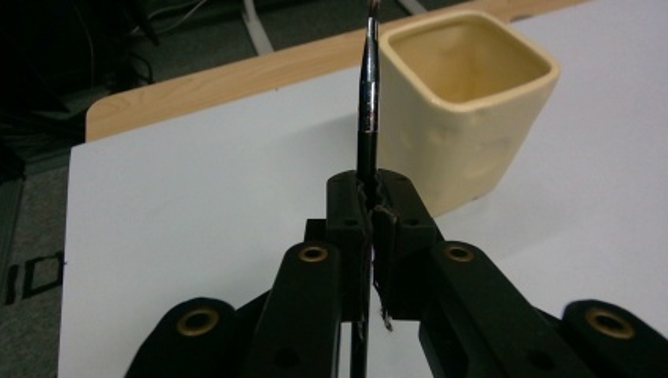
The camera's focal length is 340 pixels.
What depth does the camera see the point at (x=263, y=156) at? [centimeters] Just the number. 30.3
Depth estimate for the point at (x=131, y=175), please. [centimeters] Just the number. 29.6
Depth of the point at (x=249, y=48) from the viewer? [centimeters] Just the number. 151.5
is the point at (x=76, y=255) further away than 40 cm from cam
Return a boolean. False
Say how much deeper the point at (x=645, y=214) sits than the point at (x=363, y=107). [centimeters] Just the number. 15.2
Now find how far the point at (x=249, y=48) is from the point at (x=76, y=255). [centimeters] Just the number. 144.4
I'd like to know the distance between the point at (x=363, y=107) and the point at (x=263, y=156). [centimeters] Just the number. 21.3
